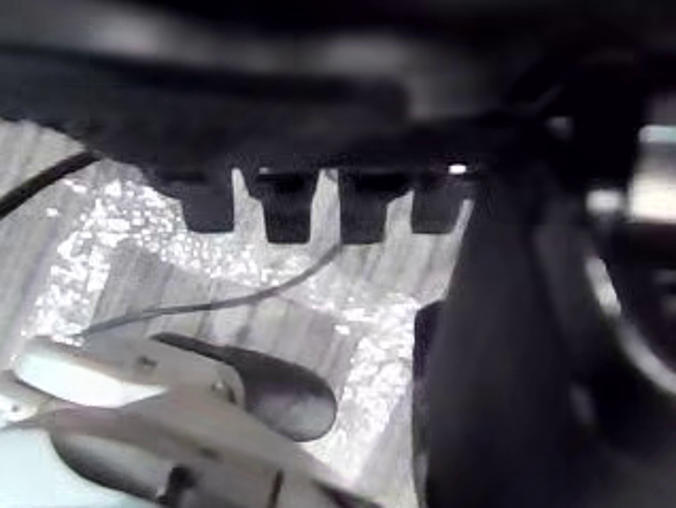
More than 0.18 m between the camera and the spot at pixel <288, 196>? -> No
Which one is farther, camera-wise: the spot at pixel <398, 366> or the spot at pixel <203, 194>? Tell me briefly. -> the spot at pixel <398, 366>
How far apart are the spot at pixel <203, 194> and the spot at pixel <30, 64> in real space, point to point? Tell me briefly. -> approx 0.058 m
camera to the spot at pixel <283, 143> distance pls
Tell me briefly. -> 0.062 m from the camera.
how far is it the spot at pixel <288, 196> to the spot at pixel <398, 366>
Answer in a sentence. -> I'd say 0.519 m.
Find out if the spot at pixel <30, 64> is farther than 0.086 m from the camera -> No
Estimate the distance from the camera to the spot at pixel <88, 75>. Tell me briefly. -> 0.053 m.
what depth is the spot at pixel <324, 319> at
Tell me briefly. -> Roughly 0.613 m.
